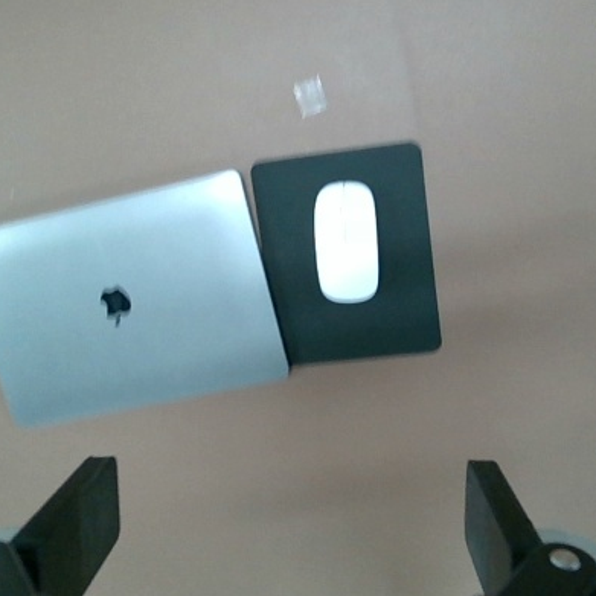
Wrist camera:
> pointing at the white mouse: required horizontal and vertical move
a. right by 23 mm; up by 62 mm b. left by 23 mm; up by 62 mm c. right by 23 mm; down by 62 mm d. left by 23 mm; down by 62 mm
a. right by 23 mm; up by 62 mm
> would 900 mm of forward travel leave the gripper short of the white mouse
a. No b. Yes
a. No
